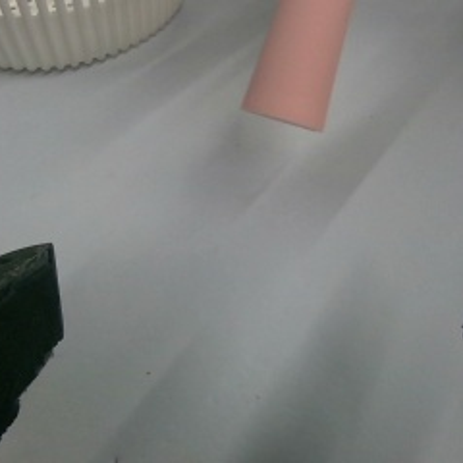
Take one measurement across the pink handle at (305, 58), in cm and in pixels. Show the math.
Actual size ~ 2.9 cm
Opposite edges: (262, 48), (337, 66)
Size in pixels = sqrt((337 - 262)**2 + (66 - 48)**2) = 77 px
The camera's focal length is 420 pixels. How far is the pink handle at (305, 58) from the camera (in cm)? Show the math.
Distance = focal length * actual size / size in pixels = 420 * 2.9 / 77 = 15.8 cm
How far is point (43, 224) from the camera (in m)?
0.165
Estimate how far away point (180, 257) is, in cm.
16.0
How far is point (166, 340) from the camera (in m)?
0.141
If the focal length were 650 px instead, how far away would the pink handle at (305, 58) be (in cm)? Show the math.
Distance = focal length * actual size / size in pixels = 650 * 2.9 / 77 = 24.5 cm
